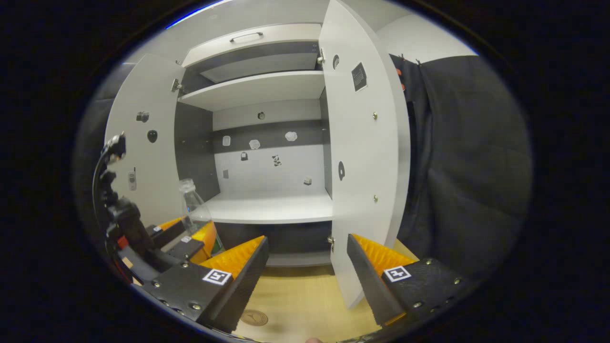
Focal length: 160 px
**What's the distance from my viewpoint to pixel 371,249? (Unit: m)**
0.105

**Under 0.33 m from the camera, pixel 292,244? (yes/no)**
no

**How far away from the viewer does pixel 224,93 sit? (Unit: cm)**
40.2

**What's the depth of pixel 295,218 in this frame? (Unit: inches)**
15.8

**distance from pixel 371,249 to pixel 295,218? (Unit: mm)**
314

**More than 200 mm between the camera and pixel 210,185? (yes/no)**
yes

